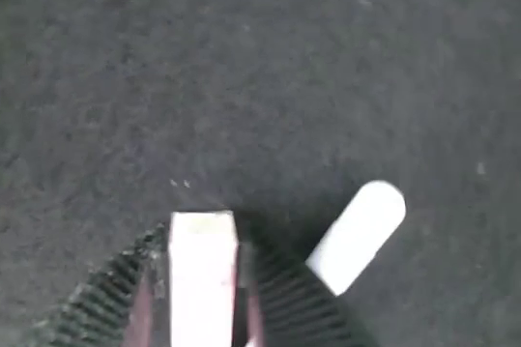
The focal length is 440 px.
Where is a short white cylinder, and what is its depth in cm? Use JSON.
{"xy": [358, 234], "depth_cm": 11.6}
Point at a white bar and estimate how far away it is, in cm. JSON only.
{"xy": [202, 312], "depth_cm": 12.3}
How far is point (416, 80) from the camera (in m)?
0.104
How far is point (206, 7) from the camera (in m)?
0.098
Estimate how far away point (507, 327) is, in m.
0.135
